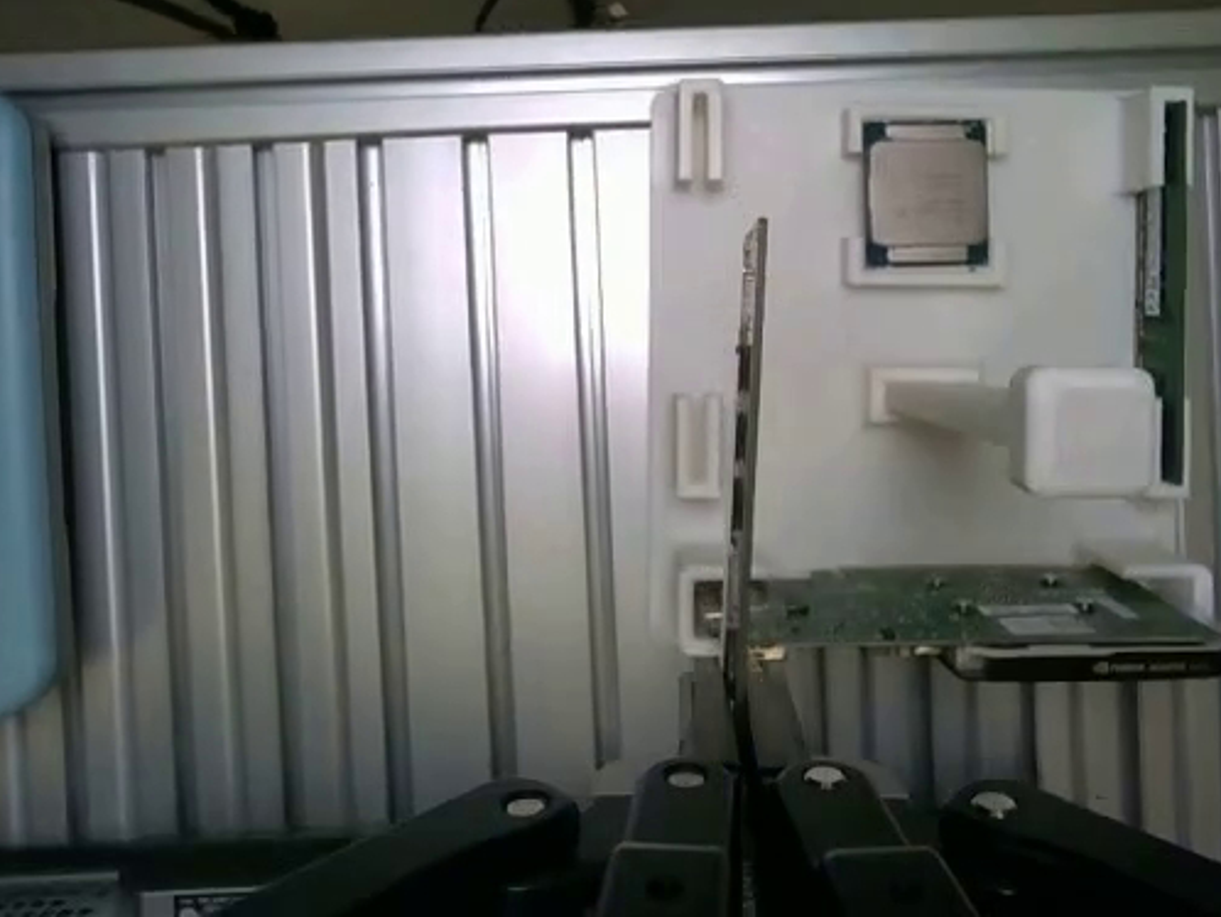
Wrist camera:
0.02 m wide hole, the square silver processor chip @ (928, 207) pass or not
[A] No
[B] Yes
[A]
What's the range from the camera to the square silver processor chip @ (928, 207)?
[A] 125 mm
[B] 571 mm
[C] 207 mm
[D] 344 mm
[D]
